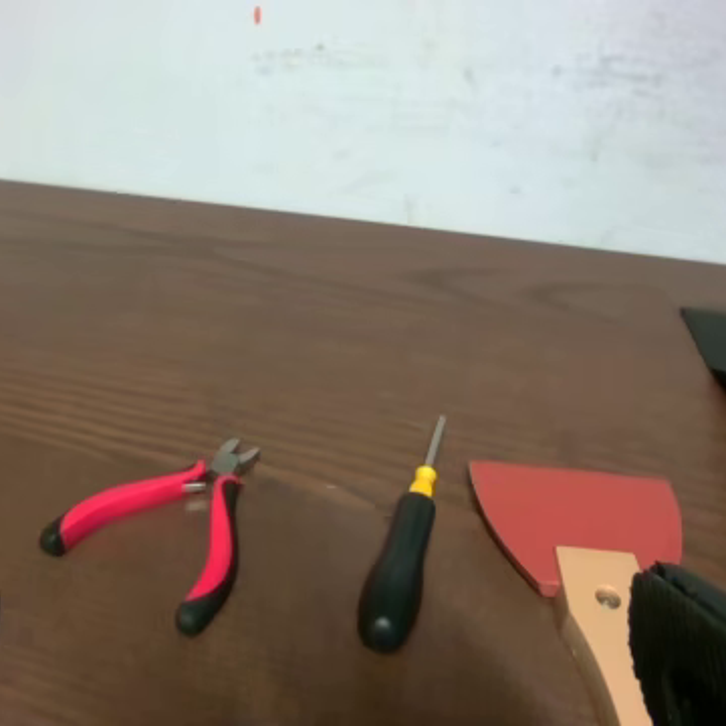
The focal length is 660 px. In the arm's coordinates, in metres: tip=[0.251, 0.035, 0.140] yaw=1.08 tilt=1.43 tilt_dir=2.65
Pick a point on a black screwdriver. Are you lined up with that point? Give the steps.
Black screwdriver: at (394, 585)
Where the gripper would land if lowered vertically: below the picture
Error right in the picture ≈ 0.037 m
Error up in the picture ≈ 0.108 m
Picture right, in the arm's axes = (cos(yaw), sin(yaw)) = (cos(1.08), sin(1.08)) = (0.471, 0.882)
Picture up, in the arm's axes = (-sin(yaw), cos(yaw)) = (-0.882, 0.471)
Move = error right · picture right + error up · picture up = 0.037 · (0.471, 0.882) + 0.108 · (-0.882, 0.471) = (-0.078, 0.084) m
Goal = tip + move = (0.251, 0.035) + (-0.078, 0.084) = (0.173, 0.119) m
Distance to move = √((-0.078)² + 0.084²) = 0.115 m
Lined up (within 0.02 m)? 0.115 ≥ 0.02, so no
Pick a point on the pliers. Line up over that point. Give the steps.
Pliers: at (138, 495)
Where the gripper would land if lowered vertically: below the picture
Error right in the picture ≈ -0.079 m
Error up in the picture ≈ 0.160 m
Picture right, in the arm's axes = (cos(yaw), sin(yaw)) = (cos(1.08), sin(1.08)) = (0.471, 0.882)
Picture up, in the arm's axes = (-sin(yaw), cos(yaw)) = (-0.882, 0.471)
Move = error right · picture right + error up · picture up = -0.079 · (0.471, 0.882) + 0.160 · (-0.882, 0.471) = (-0.178, 0.006) m
Goal = tip + move = (0.251, 0.035) + (-0.178, 0.006) = (0.073, 0.041) m
Distance to move = √((-0.178)² + 0.006²) = 0.178 m
Lined up to begin with (within 0.02 m)? 0.178 ≥ 0.02, so no
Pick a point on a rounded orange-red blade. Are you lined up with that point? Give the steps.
Rounded orange-red blade: at (549, 507)
Where the gripper would land if lowered vertically: below the picture
Error right in the picture ≈ 0.114 m
Error up in the picture ≈ 0.155 m
Picture right, in the arm's axes = (cos(yaw), sin(yaw)) = (cos(1.08), sin(1.08)) = (0.471, 0.882)
Picture up, in the arm's axes = (-sin(yaw), cos(yaw)) = (-0.882, 0.471)
Move = error right · picture right + error up · picture up = 0.114 · (0.471, 0.882) + 0.155 · (-0.882, 0.471) = (-0.083, 0.174) m
Goal = tip + move = (0.251, 0.035) + (-0.083, 0.174) = (0.168, 0.209) m
Distance to move = √((-0.083)² + 0.174²) = 0.193 m
Lined up (within 0.02 m)? 0.193 ≥ 0.02, so no
